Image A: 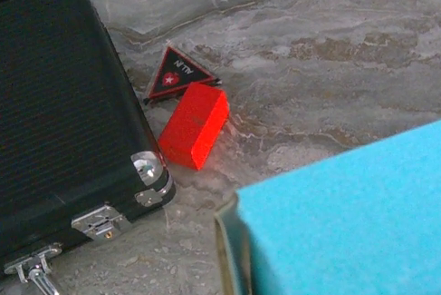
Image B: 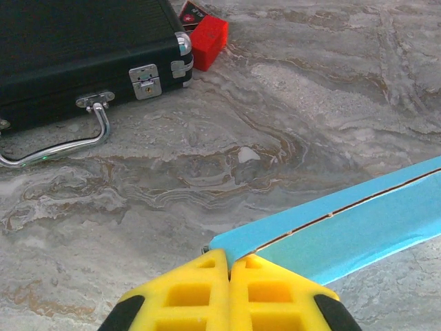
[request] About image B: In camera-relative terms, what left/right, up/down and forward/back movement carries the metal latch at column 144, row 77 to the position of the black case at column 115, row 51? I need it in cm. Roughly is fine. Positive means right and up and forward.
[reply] -2, 2, -2
